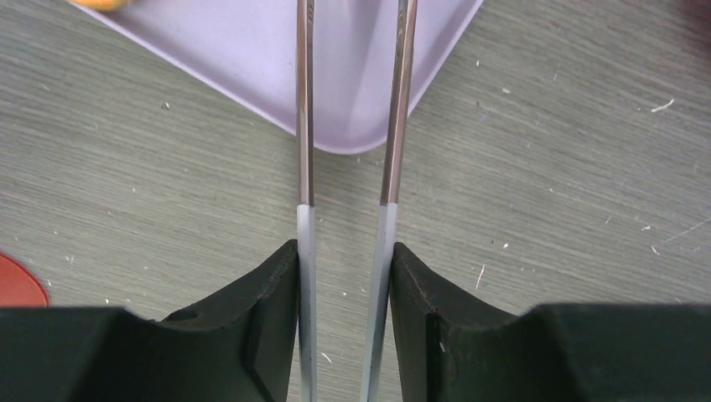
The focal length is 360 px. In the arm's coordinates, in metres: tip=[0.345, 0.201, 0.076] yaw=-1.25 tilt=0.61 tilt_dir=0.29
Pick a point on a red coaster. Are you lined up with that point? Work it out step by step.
Red coaster: at (23, 293)
Spot straight below the gripper: (342, 208)
Offset right in the picture ≈ -0.197 m
Offset up in the picture ≈ -0.054 m
Picture right, in the arm's axes = (cos(yaw), sin(yaw)) = (cos(-1.25), sin(-1.25)) = (0.315, -0.949)
Picture up, in the arm's axes = (-sin(yaw), cos(yaw)) = (0.949, 0.315)
Move = offset right × picture right + offset up × picture up = -0.197 × (0.315, -0.949) + (-0.054) × (0.949, 0.315) = (-0.113, 0.170) m
Target = tip + move = (0.345, 0.201) + (-0.113, 0.170) = (0.232, 0.371) m
Length of the move = √((-0.113)² + 0.170²) = 0.204 m
Lined up (within 0.02 m)? 0.204 ≥ 0.02, so no
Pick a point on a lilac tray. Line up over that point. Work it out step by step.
Lilac tray: at (225, 39)
Spot straight below the gripper: (342, 208)
Offset right in the picture ≈ -0.058 m
Offset up in the picture ≈ 0.089 m
Picture right, in the arm's axes = (cos(yaw), sin(yaw)) = (cos(-1.25), sin(-1.25)) = (0.315, -0.949)
Picture up, in the arm's axes = (-sin(yaw), cos(yaw)) = (0.949, 0.315)
Move = offset right × picture right + offset up × picture up = -0.058 × (0.315, -0.949) + 0.089 × (0.949, 0.315) = (0.066, 0.083) m
Target = tip + move = (0.345, 0.201) + (0.066, 0.083) = (0.411, 0.284) m
Length of the move = √(0.066² + 0.083²) = 0.106 m
Lined up before the move (within 0.02 m)? 0.106 ≥ 0.02, so no
